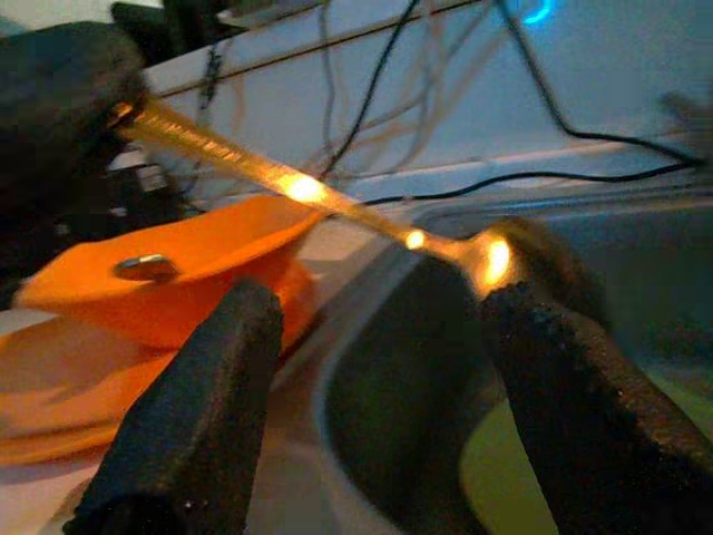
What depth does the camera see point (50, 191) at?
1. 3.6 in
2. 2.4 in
1
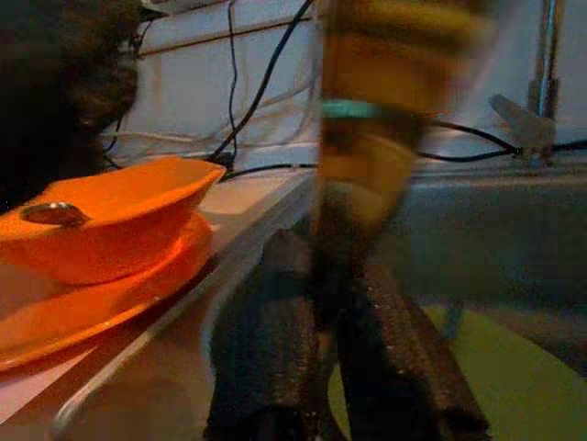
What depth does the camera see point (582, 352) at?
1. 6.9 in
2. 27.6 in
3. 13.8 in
3
